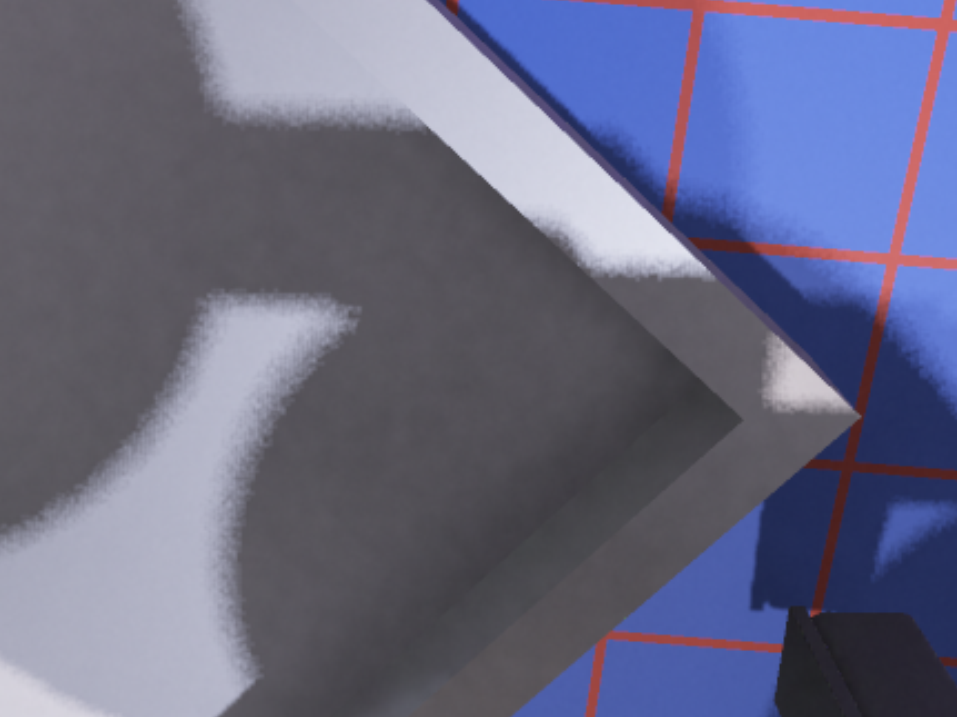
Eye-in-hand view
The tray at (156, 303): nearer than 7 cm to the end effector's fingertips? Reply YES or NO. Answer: YES.
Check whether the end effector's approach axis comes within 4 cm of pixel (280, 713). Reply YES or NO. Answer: YES.
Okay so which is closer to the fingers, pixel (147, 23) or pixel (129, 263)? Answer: Pixel (129, 263) sits closer.
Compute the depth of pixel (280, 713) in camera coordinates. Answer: I'd estimate 12.4 cm.
